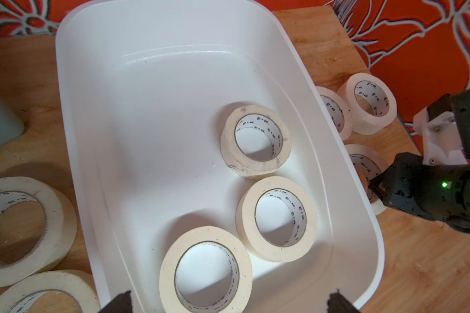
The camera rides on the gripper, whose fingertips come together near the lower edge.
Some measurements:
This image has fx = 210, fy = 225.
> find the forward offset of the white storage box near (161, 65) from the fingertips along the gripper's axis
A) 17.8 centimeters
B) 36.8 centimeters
B)
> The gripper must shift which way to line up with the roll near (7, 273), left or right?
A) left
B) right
A)
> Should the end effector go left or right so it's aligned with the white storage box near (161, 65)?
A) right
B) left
B)
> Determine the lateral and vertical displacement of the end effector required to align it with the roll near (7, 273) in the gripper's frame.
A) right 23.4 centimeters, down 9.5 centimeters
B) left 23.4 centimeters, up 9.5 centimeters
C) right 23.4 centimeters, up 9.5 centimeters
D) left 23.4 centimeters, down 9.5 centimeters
D)
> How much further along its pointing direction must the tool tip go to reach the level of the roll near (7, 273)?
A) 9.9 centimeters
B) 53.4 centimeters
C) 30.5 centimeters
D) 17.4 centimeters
A)
